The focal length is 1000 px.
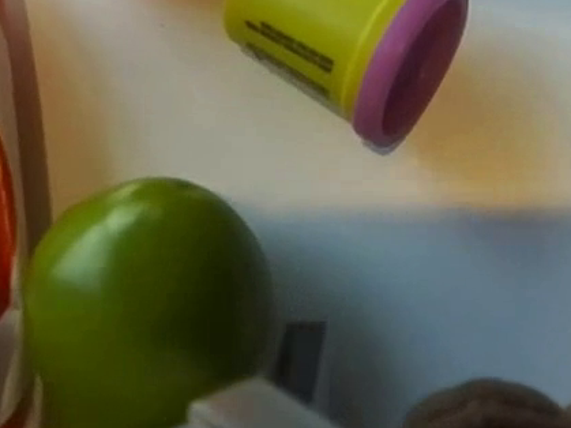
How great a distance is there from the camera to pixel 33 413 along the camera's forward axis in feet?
0.95

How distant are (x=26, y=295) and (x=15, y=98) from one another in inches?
3.00

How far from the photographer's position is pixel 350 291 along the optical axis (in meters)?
0.30

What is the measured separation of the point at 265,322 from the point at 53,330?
55 millimetres

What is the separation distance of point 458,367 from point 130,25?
0.480 ft

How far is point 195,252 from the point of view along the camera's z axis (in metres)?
0.26

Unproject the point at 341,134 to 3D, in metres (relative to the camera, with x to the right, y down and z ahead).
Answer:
(0.017, -0.024, 0.306)

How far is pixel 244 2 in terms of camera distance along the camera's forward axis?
0.903 ft

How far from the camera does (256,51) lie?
281 mm

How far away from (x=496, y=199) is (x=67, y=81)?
0.454ft

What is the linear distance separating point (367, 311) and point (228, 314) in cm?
5.5

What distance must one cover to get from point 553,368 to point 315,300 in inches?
2.94

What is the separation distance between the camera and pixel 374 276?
0.992 feet

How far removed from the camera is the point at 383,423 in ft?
0.99

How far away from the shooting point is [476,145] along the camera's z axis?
11.70 inches

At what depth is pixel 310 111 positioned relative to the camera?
0.31m

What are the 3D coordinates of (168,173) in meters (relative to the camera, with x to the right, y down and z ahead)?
(-0.035, -0.012, 0.316)

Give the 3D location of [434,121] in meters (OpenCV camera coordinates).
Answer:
(0.045, -0.028, 0.300)
